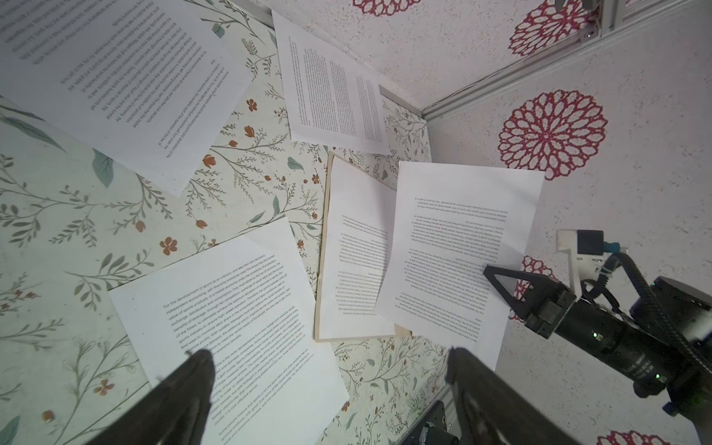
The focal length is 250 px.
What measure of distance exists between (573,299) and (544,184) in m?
0.44

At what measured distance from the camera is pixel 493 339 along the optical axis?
15.79 inches

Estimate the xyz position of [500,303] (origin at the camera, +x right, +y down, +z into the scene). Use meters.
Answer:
(0.263, 0.125, 0.397)

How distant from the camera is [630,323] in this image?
0.31 metres

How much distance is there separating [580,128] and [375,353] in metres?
0.68

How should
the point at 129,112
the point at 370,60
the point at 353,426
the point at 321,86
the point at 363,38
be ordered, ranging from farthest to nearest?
the point at 370,60 → the point at 363,38 → the point at 321,86 → the point at 353,426 → the point at 129,112

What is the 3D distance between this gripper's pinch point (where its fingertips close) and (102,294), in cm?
24.8

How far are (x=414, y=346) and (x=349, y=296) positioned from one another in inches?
9.66

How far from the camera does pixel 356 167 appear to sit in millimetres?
504

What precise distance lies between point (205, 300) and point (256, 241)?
8.7 centimetres

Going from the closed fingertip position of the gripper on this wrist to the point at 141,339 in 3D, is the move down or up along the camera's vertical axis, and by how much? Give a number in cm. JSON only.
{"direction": "down", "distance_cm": 5.6}

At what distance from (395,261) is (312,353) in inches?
8.67

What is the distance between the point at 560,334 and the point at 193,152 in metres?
0.52

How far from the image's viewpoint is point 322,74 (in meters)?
0.47

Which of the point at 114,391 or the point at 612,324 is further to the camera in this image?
the point at 612,324

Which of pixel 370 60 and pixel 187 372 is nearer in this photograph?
pixel 187 372

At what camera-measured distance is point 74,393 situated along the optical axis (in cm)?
20.5

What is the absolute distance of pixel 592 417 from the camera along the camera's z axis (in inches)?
22.46

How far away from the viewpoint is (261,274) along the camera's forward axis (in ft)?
1.09

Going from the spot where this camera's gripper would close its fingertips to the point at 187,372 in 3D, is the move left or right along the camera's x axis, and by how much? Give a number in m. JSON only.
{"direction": "left", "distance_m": 0.045}

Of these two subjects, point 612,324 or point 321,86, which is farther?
point 321,86

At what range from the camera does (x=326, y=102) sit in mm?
470

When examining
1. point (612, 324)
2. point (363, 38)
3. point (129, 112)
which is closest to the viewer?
point (129, 112)

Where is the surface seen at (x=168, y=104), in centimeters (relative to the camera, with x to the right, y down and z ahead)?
(-19.1, -12.4, 28.4)

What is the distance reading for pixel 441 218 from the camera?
1.433 ft

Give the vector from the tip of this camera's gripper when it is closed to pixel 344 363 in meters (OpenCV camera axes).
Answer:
(0.015, 0.172, 0.318)

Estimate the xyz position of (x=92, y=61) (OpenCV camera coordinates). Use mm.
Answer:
(-237, -146, 242)
